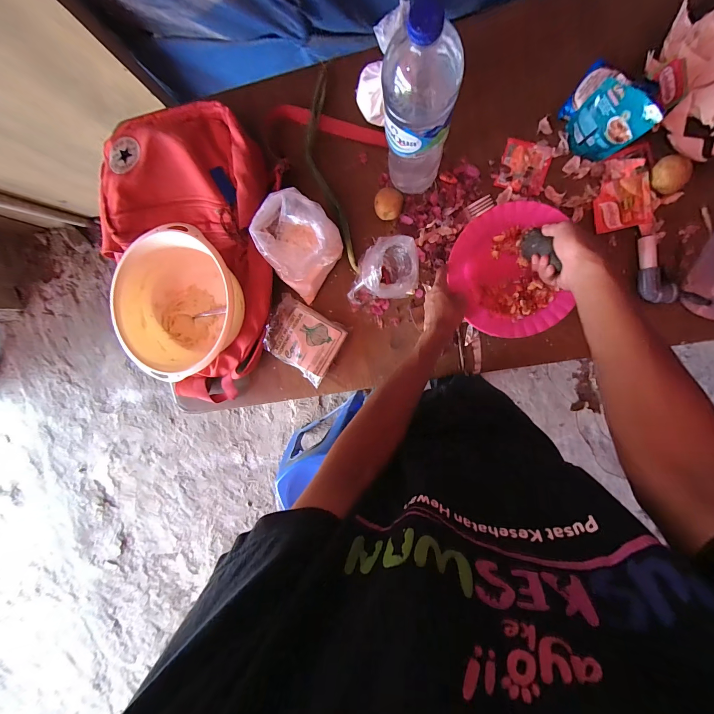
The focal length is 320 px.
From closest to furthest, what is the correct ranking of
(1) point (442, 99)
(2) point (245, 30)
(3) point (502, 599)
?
(3) point (502, 599)
(1) point (442, 99)
(2) point (245, 30)

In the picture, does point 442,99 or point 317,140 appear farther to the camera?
point 317,140

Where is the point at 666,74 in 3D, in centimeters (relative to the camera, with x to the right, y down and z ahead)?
(45.0, -41.2, 47.0)

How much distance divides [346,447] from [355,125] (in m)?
0.59

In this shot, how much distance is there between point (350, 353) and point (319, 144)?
388mm

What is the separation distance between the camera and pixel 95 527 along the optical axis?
1749 millimetres

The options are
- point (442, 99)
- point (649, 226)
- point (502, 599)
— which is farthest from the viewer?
point (649, 226)

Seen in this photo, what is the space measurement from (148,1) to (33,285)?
4.941 ft

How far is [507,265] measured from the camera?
57.3 centimetres

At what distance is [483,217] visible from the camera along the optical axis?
0.55 meters

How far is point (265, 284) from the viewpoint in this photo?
1.967ft

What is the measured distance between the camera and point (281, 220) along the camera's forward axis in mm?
527

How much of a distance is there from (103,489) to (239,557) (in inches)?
78.24

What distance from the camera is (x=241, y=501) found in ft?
5.26

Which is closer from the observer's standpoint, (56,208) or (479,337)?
(479,337)

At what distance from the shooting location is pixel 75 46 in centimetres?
70.0

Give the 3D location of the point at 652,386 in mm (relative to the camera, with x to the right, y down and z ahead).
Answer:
(271, 27, 296)

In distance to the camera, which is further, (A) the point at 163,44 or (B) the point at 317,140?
(A) the point at 163,44

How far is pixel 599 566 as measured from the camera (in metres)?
0.21

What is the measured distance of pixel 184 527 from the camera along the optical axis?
1.64m

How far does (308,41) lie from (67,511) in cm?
226.3

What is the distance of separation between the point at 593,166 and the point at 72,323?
205.8 centimetres

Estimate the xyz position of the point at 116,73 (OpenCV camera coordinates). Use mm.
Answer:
(-550, -650, 740)
